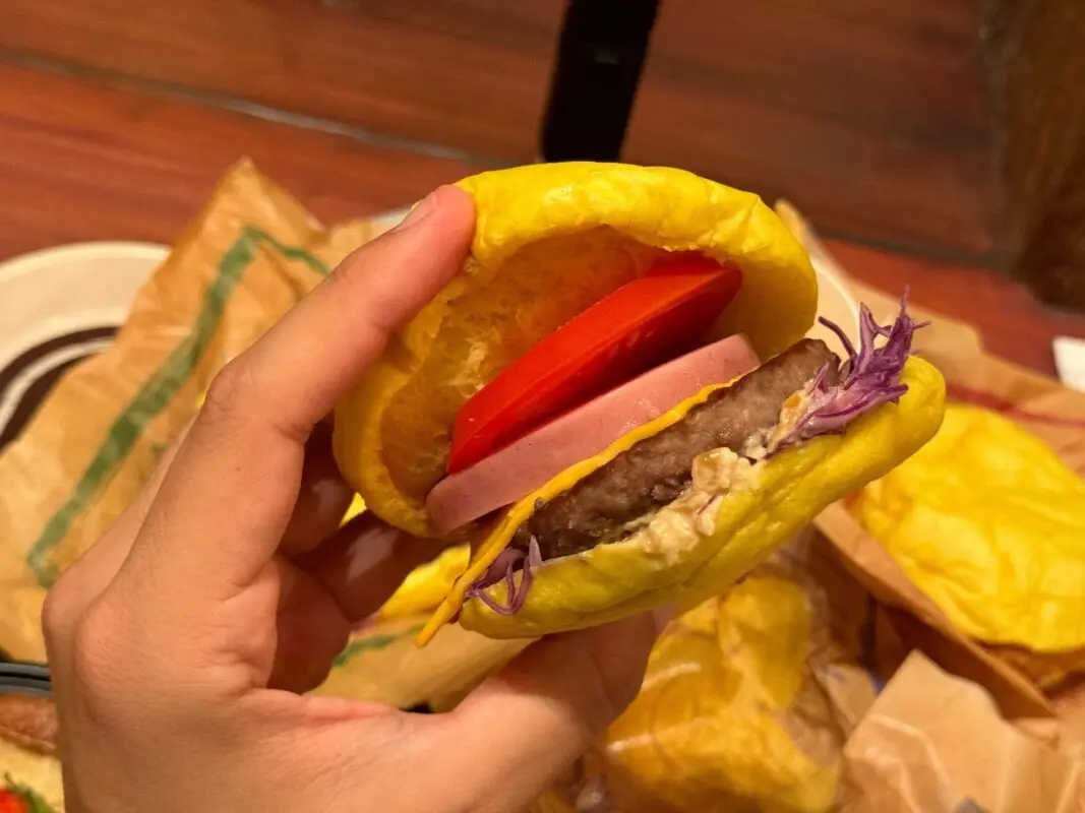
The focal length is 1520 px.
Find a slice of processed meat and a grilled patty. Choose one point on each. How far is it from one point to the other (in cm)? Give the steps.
Slice of processed meat: at (582, 434), depth ≈ 26.9 cm
Grilled patty: at (668, 456), depth ≈ 25.7 cm
Offset in the image plane ≈ 1.5 cm
Depth offset = 26.9 - 25.7 = 1.2 cm
Straight-line distance = √(offset in the image plane² + depth offset²) = √(1.5² + 1.2²) = 1.9 cm
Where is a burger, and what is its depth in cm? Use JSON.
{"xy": [620, 401], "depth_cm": 27.0}
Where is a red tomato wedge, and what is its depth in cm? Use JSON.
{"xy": [596, 354], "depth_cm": 26.5}
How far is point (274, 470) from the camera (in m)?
0.27
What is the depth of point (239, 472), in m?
0.27
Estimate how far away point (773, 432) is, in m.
0.26
